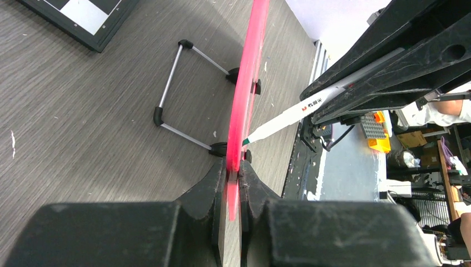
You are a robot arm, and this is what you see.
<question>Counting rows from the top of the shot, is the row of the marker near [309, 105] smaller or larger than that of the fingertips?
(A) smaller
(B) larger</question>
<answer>(A) smaller</answer>
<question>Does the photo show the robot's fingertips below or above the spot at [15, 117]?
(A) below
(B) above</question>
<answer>(A) below</answer>
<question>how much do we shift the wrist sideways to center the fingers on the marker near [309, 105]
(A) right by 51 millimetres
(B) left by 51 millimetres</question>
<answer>(A) right by 51 millimetres</answer>
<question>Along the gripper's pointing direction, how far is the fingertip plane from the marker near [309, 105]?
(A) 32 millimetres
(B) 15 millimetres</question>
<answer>(A) 32 millimetres</answer>
